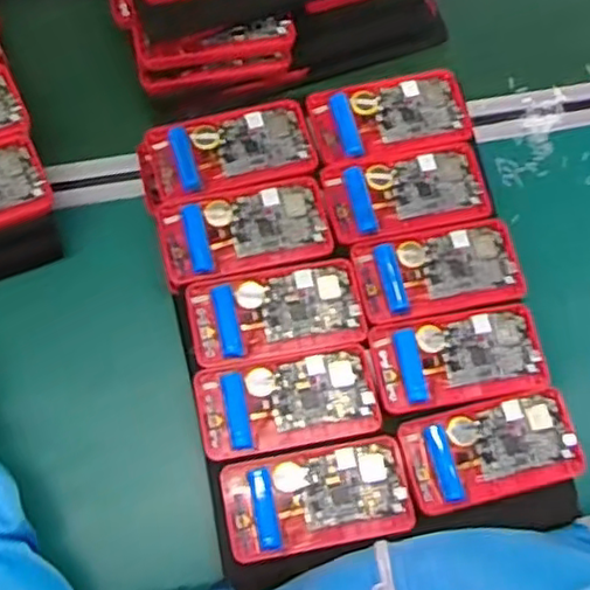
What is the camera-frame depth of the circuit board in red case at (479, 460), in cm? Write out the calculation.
Opposite edges: (408, 471), (574, 427)
Real size across the view ≈ 11.8 cm
Apparent size = √((574 - 408)² + (471 - 427)²) = 172 px
Focal length ≈ 720 px
Distance = focal length × real size / apparent size = 720 × 11.8 / 172 = 49.4 cm
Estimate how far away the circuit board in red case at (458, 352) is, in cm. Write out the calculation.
Opposite edges: (375, 375), (540, 341)
Real size across the view ≈ 12.0 cm
Apparent size = √((540 - 375)² + (375 - 341)²) = 168 px
Distance = focal length × real size / apparent size = 720 × 12.0 / 168 = 51.4 cm
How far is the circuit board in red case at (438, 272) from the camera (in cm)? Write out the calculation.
Opposite edges: (359, 284), (517, 254)
Real size across the view ≈ 11.8 cm
Apparent size = √((517 - 359)² + (284 - 254)²) = 161 px
Distance = focal length × real size / apparent size = 720 × 11.8 / 161 = 52.8 cm
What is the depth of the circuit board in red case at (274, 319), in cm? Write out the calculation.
Opposite edges: (188, 329), (362, 298)
Real size across the view ≈ 12.6 cm
Apparent size = √((362 - 188)² + (329 - 298)²) = 177 px
Distance = focal length × real size / apparent size = 720 × 12.6 / 177 = 51.3 cm
